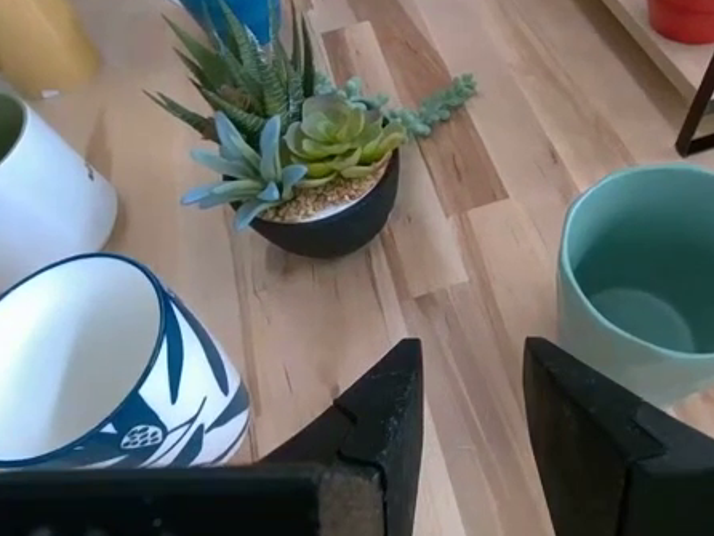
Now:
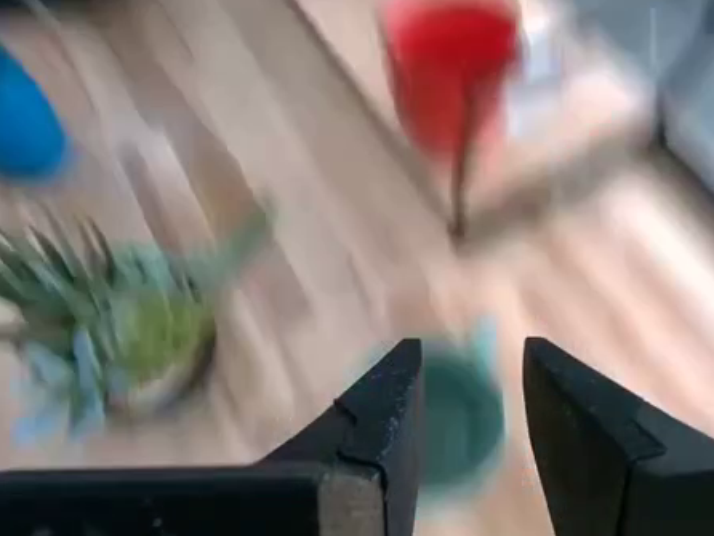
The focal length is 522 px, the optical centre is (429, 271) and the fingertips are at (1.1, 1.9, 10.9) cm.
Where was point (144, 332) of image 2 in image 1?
[333, 139]
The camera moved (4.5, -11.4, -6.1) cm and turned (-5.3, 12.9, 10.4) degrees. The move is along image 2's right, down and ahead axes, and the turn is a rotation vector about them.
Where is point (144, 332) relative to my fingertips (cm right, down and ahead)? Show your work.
Match in image 1: (333, 139)
Lens distortion: small
Without the rotation = (333, 139) rotated by (5.3, -12.9, -10.4) degrees = (170, 107)
Parallax in y = 107 - 332 = -225 px
Pixels from centre = 107 - 271 = -164 px
Depth = (focal length * move down - pixels from centre * move ahead) / parallax = (522 * (-11.4) - (-164) * (-6.1)) / (-225) = (-5950.8 - 1000.4) / (-225) = -6951.2 / (-225) = 30.9 cm
Right of the camera = (x - centre x) * depth / focal length = (144 - 429) * 30.9 / 522 = -16.9 cm
Down from the camera = (y - centre y) * depth / focal length = (332 - 271) * 30.9 / 522 = 3.6 cm
From the fingertips = (right, down, depth) - fingertips = (-16.9, 3.6, 30.9) - (1.1, 1.9, 10.9) = (-18.0, 1.7, 20.0) cm
Would the fingertips close on that exact spot? no
